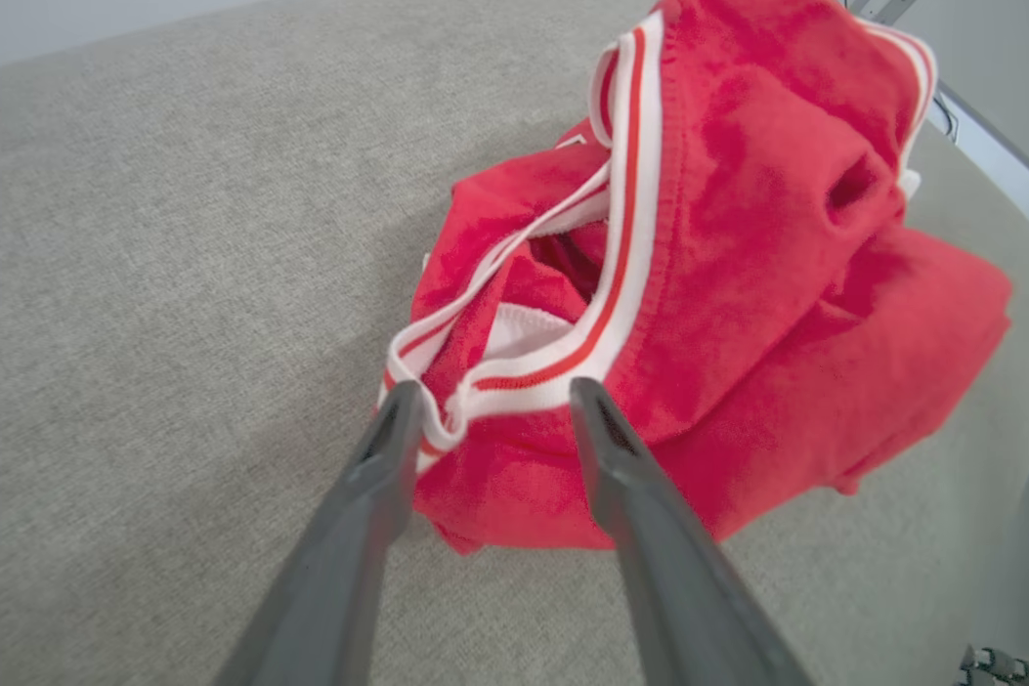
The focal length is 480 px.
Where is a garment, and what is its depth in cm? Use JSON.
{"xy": [678, 259], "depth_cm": 13.2}
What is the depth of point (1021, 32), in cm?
113.8
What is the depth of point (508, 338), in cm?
14.1
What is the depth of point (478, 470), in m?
0.128
